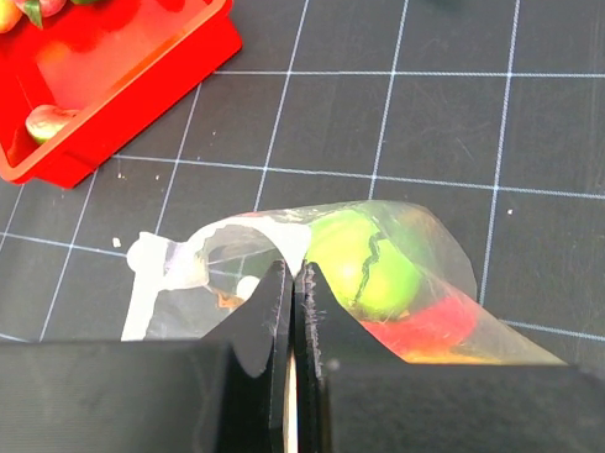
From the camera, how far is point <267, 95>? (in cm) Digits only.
50.0
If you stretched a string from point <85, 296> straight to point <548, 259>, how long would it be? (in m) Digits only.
0.437
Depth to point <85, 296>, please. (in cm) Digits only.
50.0
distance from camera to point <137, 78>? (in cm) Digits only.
46.1
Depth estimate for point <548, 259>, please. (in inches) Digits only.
14.7
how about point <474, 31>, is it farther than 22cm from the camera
yes
